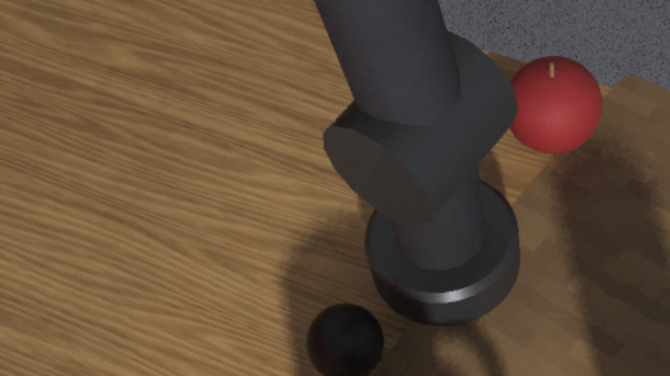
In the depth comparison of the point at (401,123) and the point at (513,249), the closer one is the point at (401,123).
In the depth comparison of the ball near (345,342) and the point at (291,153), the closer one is the ball near (345,342).
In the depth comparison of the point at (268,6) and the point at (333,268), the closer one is the point at (333,268).
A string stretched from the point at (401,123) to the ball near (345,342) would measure 0.139 m.
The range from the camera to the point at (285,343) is 0.655 m.
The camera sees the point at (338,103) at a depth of 0.752 m.
